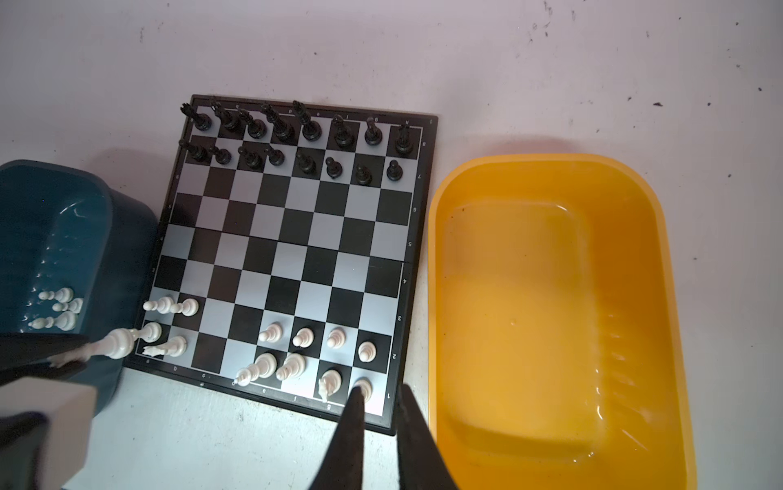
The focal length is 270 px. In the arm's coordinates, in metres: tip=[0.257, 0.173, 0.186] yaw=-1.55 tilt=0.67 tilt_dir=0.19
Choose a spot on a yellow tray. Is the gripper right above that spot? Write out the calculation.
Yellow tray: at (529, 297)
Where the gripper would land: (397, 337)
Offset right in the image ≈ 0.123 m
Offset up in the image ≈ 0.032 m
Image right, in the arm's axes = (cos(yaw), sin(yaw)) = (cos(-1.55), sin(-1.55)) = (0.021, -1.000)
Image up, in the arm's axes = (-sin(yaw), cos(yaw)) = (1.000, 0.021)
Move = offset right * image right + offset up * image up = 0.123 * (0.021, -1.000) + 0.032 * (1.000, 0.021) = (0.035, -0.122) m
Goal = tip + move = (0.257, 0.173) + (0.035, -0.122) = (0.292, 0.051) m
Distance to move = sqrt(0.035^2 + (-0.122)^2) = 0.127 m
Lined up (within 0.02 m)? 0.127 >= 0.02, so no
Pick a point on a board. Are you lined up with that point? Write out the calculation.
Board: at (296, 237)
Where the gripper would land: (397, 337)
Offset right in the image ≈ -0.099 m
Offset up in the image ≈ 0.090 m
Image right, in the arm's axes = (cos(yaw), sin(yaw)) = (cos(-1.55), sin(-1.55)) = (0.021, -1.000)
Image up, in the arm's axes = (-sin(yaw), cos(yaw)) = (1.000, 0.021)
Move = offset right * image right + offset up * image up = -0.099 * (0.021, -1.000) + 0.090 * (1.000, 0.021) = (0.088, 0.101) m
Goal = tip + move = (0.257, 0.173) + (0.088, 0.101) = (0.345, 0.274) m
Distance to move = sqrt(0.088^2 + 0.101^2) = 0.134 m
Lined up (within 0.02 m)? 0.134 >= 0.02, so no
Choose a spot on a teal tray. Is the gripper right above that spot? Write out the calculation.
Teal tray: at (63, 220)
Where the gripper would land: (397, 337)
Offset right in the image ≈ -0.395 m
Offset up in the image ≈ 0.121 m
Image right, in the arm's axes = (cos(yaw), sin(yaw)) = (cos(-1.55), sin(-1.55)) = (0.021, -1.000)
Image up, in the arm's axes = (-sin(yaw), cos(yaw)) = (1.000, 0.021)
Move = offset right * image right + offset up * image up = -0.395 * (0.021, -1.000) + 0.121 * (1.000, 0.021) = (0.113, 0.398) m
Goal = tip + move = (0.257, 0.173) + (0.113, 0.398) = (0.370, 0.571) m
Distance to move = sqrt(0.113^2 + 0.398^2) = 0.414 m
Lined up (within 0.02 m)? 0.414 >= 0.02, so no
